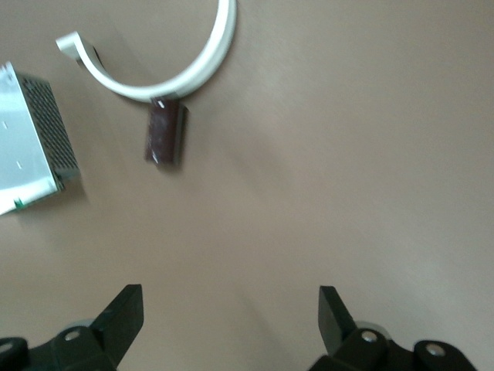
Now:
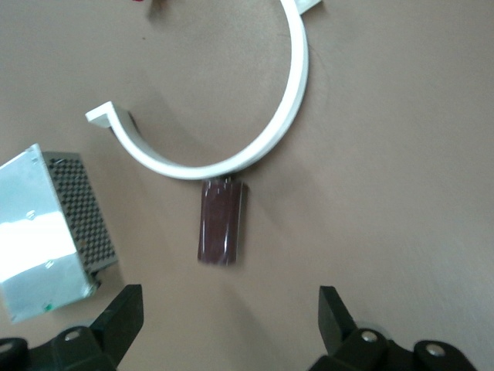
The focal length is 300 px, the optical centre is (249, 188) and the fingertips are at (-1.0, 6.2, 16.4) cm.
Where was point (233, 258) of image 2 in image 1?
[172, 160]
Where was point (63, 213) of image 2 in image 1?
[34, 124]
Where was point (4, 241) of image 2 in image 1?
out of view
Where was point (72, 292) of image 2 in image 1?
[41, 190]
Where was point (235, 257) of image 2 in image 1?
[173, 160]
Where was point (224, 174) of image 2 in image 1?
[168, 94]
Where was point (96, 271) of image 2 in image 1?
[61, 177]
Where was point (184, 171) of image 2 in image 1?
[137, 90]
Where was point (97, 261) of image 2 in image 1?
[62, 169]
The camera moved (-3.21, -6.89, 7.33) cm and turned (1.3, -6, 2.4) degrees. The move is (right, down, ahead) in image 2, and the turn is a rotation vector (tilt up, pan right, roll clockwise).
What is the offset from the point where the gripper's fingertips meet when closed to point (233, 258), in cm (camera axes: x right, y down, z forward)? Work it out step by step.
Same point in image 1: (172, 160)
Lens distortion: small
Without the rotation = (172, 160) rotated by (-1.3, 6, -2.4) degrees = (204, 170)
Parallax in y = 170 - 258 = -88 px
Pixels from centre = 170 - 188 = -18 px
Depth = (focal length * move down - pixels from centre * move ahead) / parallax = (300 * (-6.89) - (-18) * 7.33) / (-88) = (-2067 - (-131.94)) / (-88) = -1935.06 / (-88) = 22.0 cm
Right of the camera = (x - centre x) * depth / focal length = (233 - 249) * 22.0 / 300 = -1.2 cm
Down from the camera = (y - centre y) * depth / focal length = (258 - 188) * 22.0 / 300 = 5.1 cm
Offset = (right, down, depth) - fingertips = (-1.2, 5.1, 22.0) - (-1.0, 6.2, 16.4) = (-0.2, -1.1, 5.6) cm
If I closed now, would that point be between the fingertips? no
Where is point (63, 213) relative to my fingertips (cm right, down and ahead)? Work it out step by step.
Same point in image 1: (34, 124)
Lens distortion: small
Without the rotation = (34, 124) rotated by (-1.3, 6, -2.4) degrees = (77, 143)
Parallax in y = 143 - 213 = -70 px
Pixels from centre = 143 - 188 = -45 px
Depth = (focal length * move down - pixels from centre * move ahead) / parallax = (300 * (-6.89) - (-45) * 7.33) / (-70) = (-2067 - (-329.85)) / (-70) = -1737.15 / (-70) = 24.8 cm
Right of the camera ≈ -15.5 cm
Down from the camera ≈ 2.1 cm
Offset = (right, down, depth) - fingertips = (-15.5, 2.1, 24.8) - (-1.0, 6.2, 16.4) = (-14.5, -4.1, 8.4) cm
If I closed now, would that point be between the fingertips? no
